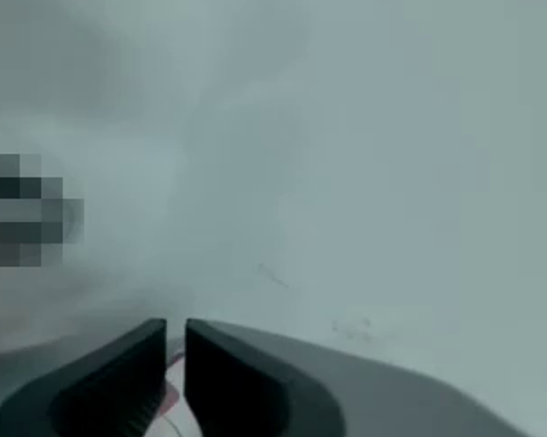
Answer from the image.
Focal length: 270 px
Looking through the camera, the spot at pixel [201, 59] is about 16.8 inches away.
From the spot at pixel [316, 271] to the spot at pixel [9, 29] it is 19.9 inches.
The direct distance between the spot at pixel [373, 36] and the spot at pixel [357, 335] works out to 15.3 inches.
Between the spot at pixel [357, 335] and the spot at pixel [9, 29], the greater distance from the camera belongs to the spot at pixel [357, 335].
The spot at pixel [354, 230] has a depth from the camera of 14.6 inches.
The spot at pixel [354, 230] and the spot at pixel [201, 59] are 14.9 inches apart.
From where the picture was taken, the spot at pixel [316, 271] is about 15.5 inches away.
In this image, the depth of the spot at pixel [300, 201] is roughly 15.7 inches.
